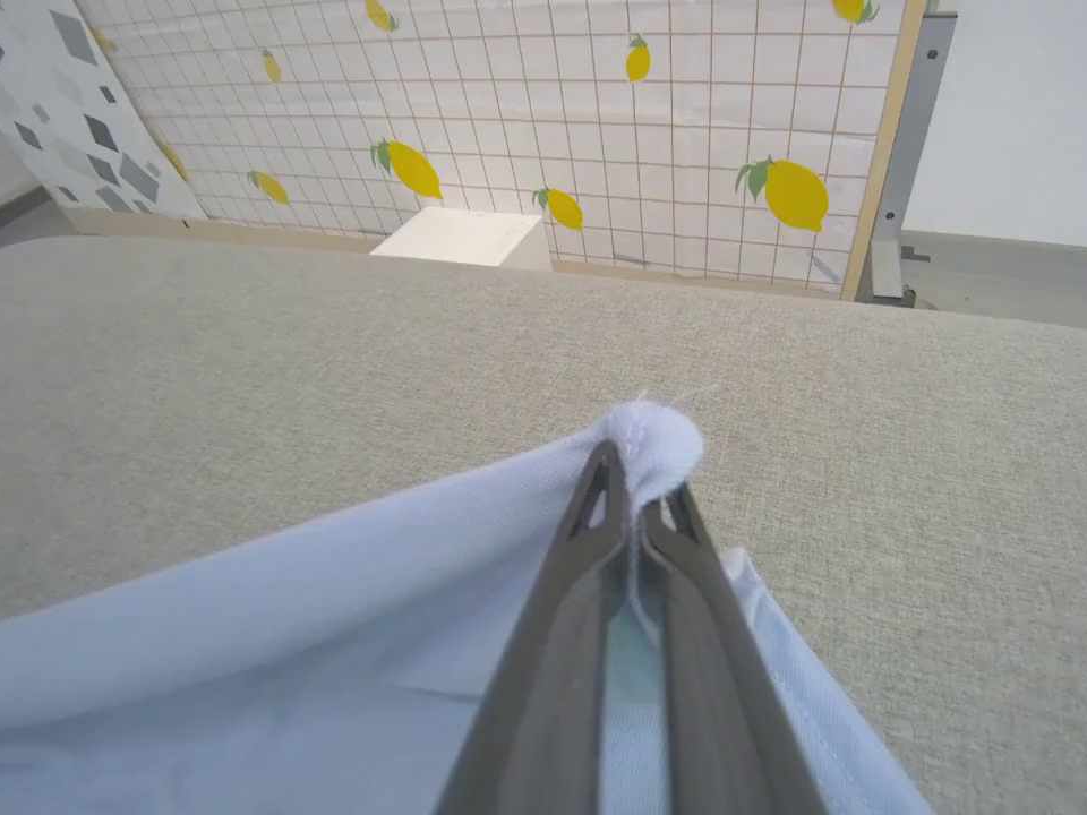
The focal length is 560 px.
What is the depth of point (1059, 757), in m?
0.140
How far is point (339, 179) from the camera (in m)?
0.913
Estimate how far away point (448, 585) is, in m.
0.134
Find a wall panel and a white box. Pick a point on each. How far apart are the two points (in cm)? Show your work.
Wall panel: pixel (612, 126), depth ≈ 69.4 cm
White box: pixel (459, 239), depth ≈ 81.2 cm
Gap in the image plane ≈ 24.6 cm
Depth gap = 81.2 − 69.4 = 11.8 cm
Straight-line distance = √(gap in the image plane² + depth gap²) = √(24.6² + 11.8²) = 27.3 cm
